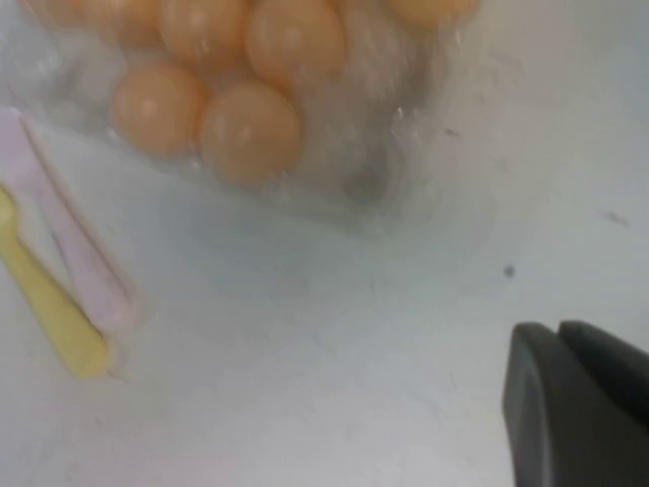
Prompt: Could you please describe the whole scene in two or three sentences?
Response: Several brown eggs sit in a clear plastic container at the top of a pale surface, with some empty space in the container. To the left lie two slender plastic items, one pink and one yellow. Part of a black gripper shows at the lower right.

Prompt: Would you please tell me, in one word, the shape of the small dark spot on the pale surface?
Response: Round

Prompt: the depth at the point at (211, 394), in m? Answer in a sentence.
Response: The point at (211, 394) sits about 0.283m away.

Prompt: Verify: the point at (289, 19) has smaller depth from the camera than the point at (25, 276). Yes or no?
Response: yes

Prompt: Give me the range from the camera to the egg at (250, 130). Measure in m. Answer in a sentence.
Response: That's 0.252m.

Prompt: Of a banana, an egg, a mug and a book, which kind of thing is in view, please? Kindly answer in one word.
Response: Egg

Prompt: Check whether the distance from the camera to the box at (390, 152) exceeds 0.14m. Yes or no?
Response: yes

